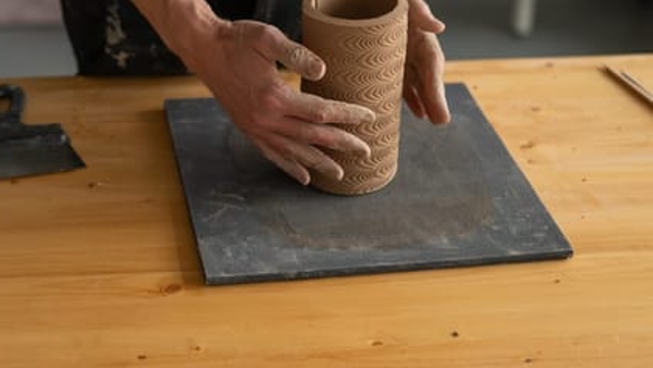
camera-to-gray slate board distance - 5.7 ft
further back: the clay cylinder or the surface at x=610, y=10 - the surface at x=610, y=10
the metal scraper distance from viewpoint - 6.2 ft
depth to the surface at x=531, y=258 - 5.5 ft
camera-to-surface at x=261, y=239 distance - 5.6 ft
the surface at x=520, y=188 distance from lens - 5.9 ft
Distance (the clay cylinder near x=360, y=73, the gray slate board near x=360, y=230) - 0.5 ft
